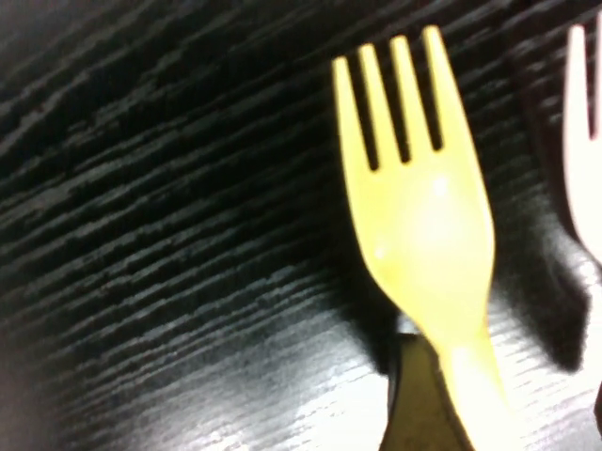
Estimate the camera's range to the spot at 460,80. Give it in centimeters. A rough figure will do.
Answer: ~12 centimeters
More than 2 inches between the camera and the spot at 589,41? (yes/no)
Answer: Yes
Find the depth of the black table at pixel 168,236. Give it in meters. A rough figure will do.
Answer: ~0.12 meters
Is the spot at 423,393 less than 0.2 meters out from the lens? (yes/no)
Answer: Yes
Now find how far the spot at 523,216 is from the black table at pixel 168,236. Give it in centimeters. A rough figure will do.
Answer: ~8 centimeters
